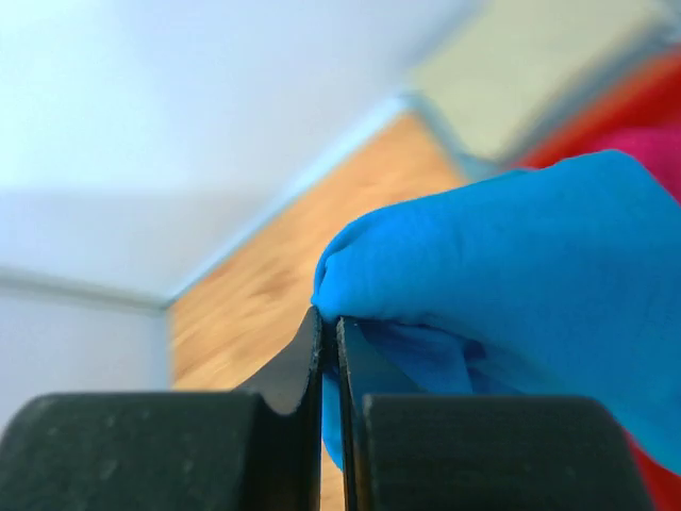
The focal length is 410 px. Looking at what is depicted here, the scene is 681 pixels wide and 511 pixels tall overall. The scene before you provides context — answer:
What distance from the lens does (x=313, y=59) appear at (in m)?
0.63

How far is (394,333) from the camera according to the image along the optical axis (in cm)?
13.8

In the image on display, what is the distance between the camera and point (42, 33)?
0.52 meters

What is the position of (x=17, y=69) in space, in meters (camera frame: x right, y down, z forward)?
(-0.426, -0.246, 0.545)

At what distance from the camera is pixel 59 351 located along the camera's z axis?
922 millimetres

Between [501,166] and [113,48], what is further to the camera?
[113,48]

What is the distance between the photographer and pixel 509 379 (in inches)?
6.12

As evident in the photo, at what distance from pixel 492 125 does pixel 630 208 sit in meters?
0.38

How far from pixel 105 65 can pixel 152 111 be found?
92mm

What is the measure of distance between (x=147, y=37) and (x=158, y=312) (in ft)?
2.58

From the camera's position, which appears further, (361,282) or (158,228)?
(158,228)

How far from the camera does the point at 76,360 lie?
3.077ft

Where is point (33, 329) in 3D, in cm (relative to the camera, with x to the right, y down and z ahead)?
(-67.4, 16.9, 90.8)

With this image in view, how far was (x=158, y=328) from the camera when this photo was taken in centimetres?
112.1

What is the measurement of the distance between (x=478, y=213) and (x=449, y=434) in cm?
13.8

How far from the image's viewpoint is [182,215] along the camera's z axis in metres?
0.88

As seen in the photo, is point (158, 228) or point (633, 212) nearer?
point (633, 212)

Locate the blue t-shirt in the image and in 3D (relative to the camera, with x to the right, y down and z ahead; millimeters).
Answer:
(511,266), at (62, 5, 146)
